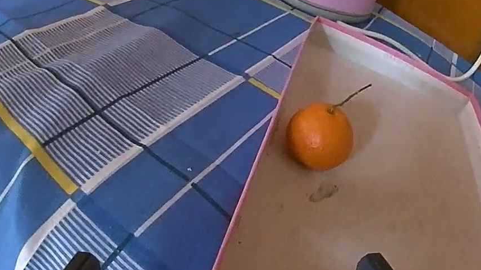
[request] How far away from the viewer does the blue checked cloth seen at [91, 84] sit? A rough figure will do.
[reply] 21 cm
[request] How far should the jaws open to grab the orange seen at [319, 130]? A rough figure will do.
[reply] 4 cm
